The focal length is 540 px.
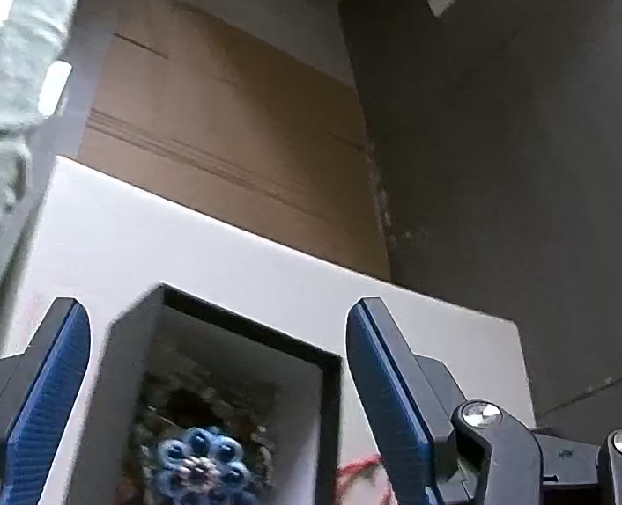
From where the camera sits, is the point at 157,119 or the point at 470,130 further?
the point at 470,130

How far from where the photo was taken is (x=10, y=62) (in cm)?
29.3

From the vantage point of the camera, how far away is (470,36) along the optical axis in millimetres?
1161

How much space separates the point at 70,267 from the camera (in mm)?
256

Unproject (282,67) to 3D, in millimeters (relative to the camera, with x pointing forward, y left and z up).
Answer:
(1310, 65, 464)

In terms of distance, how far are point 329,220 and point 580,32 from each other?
0.648 m

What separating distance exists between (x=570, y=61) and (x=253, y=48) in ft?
2.480

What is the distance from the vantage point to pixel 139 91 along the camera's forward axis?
96.8 cm

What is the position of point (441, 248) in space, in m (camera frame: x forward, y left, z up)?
(1.088, -0.267, 0.003)

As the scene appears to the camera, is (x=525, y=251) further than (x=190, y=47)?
No

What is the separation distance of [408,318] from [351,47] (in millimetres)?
1330

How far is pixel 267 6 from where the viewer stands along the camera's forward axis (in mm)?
1408

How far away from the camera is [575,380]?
2.535 ft

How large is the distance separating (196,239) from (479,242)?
2.628 ft

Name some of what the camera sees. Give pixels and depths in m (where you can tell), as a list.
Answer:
- black open box [122, 400]: 0.200 m
- white table [174, 233]: 0.311 m
- red bead bracelet [363, 498]

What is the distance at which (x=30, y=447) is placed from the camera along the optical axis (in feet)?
0.247

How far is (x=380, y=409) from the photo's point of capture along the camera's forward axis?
101mm

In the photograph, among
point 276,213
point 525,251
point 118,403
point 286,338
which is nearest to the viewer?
point 118,403
